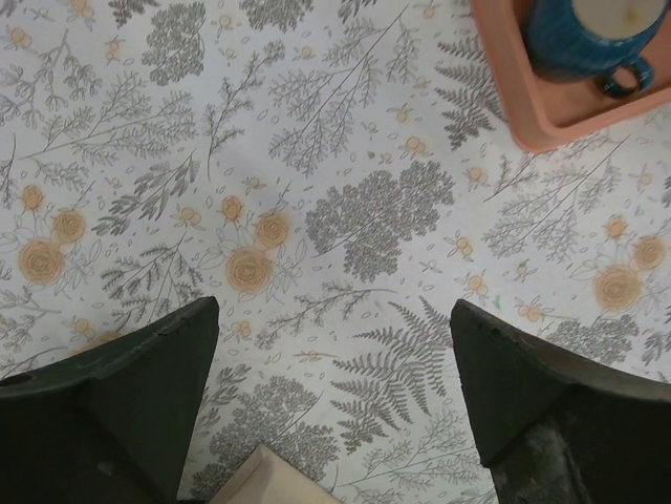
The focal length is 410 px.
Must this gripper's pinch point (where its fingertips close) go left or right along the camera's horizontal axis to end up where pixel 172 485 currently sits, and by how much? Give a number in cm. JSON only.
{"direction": "left", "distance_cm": 4.3}

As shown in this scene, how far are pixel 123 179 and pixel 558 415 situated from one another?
366 mm

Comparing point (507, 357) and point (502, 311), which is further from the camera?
point (502, 311)

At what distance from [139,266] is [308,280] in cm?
14.8

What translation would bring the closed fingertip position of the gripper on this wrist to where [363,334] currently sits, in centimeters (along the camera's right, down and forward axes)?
(2.5, 5.0, 21.3)

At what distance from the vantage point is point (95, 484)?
76mm

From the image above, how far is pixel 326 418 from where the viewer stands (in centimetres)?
36.8

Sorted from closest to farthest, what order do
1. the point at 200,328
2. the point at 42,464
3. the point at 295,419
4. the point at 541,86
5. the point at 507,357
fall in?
the point at 42,464 < the point at 507,357 < the point at 200,328 < the point at 541,86 < the point at 295,419

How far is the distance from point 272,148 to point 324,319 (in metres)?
0.15

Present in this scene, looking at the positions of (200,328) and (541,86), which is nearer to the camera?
(200,328)

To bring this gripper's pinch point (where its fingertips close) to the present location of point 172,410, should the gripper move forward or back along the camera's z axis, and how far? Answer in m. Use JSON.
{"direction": "back", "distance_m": 0.040}

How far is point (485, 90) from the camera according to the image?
1.132 ft

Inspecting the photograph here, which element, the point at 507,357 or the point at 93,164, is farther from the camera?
the point at 93,164

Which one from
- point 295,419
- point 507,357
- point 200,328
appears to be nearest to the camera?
point 507,357

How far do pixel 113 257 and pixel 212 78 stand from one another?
17.6cm

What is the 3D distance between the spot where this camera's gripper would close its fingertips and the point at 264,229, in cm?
21.7

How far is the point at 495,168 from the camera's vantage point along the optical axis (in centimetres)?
35.1

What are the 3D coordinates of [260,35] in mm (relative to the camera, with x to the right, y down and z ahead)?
(-64, -185, 340)

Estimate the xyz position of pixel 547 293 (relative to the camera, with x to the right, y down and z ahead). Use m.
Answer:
(0.187, 0.033, 0.360)

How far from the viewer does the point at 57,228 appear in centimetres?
35.2

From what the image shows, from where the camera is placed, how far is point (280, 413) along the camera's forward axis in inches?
14.46

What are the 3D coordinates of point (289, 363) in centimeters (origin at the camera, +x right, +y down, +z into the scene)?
(-4.2, 9.6, 36.4)

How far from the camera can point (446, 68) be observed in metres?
0.34

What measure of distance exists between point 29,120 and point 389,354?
0.37 m

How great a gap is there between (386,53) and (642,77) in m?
0.19

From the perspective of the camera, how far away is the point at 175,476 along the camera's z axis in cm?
11.3

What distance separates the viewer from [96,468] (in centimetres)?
7.5
